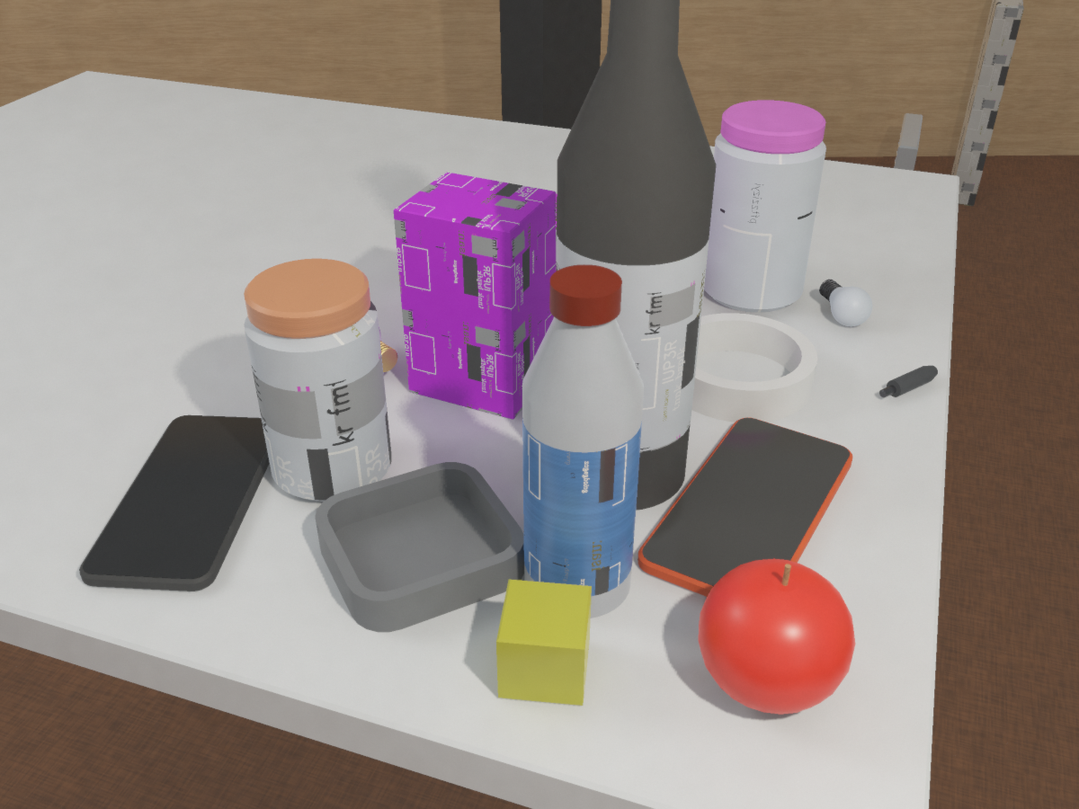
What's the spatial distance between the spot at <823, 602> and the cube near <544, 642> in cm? 11.8 cm
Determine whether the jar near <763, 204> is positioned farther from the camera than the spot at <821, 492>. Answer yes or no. Yes
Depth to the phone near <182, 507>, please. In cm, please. 55.8 cm
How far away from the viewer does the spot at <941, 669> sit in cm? 142.7 cm
